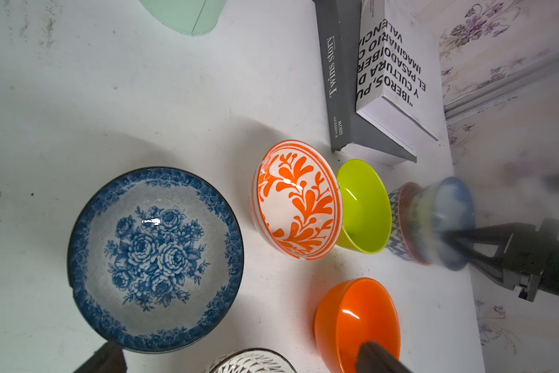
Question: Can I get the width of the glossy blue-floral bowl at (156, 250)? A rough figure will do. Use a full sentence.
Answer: Side to side, the width of the glossy blue-floral bowl at (156, 250) is about 118 mm.

